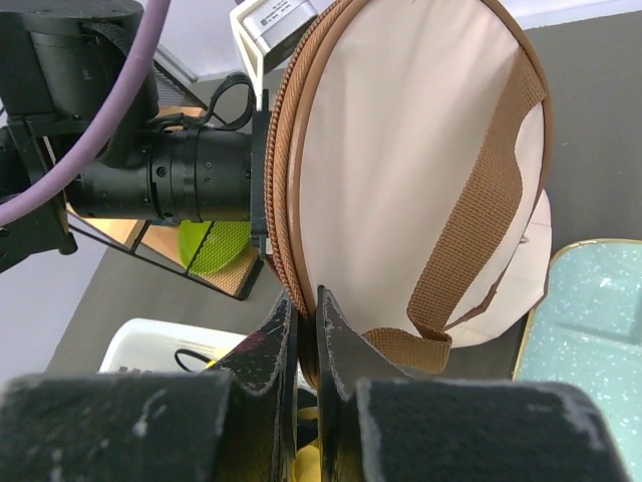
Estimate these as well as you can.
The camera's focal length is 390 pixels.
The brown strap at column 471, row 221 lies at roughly 17.0 cm from the camera.
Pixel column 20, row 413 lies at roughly 3.2 cm from the camera.
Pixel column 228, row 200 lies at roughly 22.9 cm from the camera.
